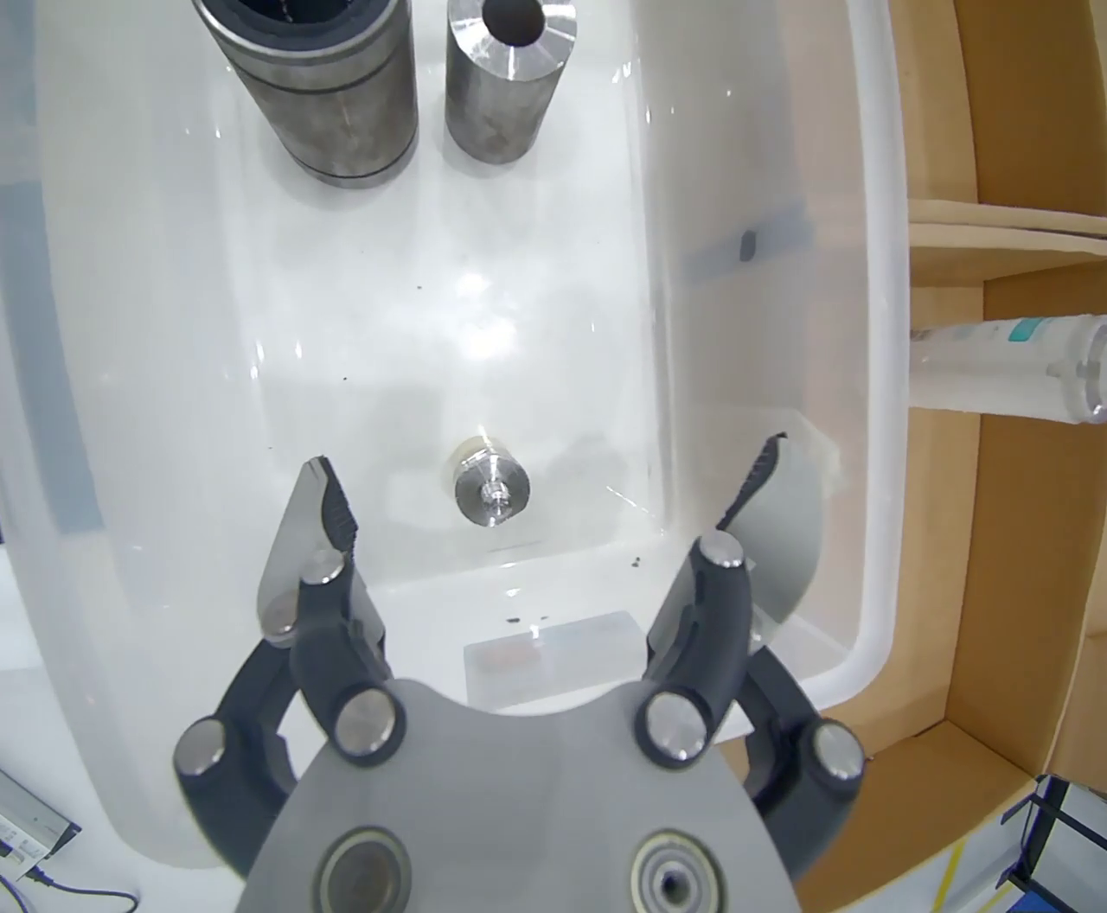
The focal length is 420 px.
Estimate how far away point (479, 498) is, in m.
0.13
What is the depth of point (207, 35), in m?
0.14
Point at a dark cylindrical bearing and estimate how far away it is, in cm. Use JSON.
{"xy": [325, 86], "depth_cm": 9.8}
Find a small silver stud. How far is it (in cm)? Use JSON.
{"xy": [489, 492], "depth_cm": 13.3}
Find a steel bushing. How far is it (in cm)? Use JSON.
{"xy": [508, 78], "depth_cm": 11.5}
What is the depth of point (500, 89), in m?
0.12
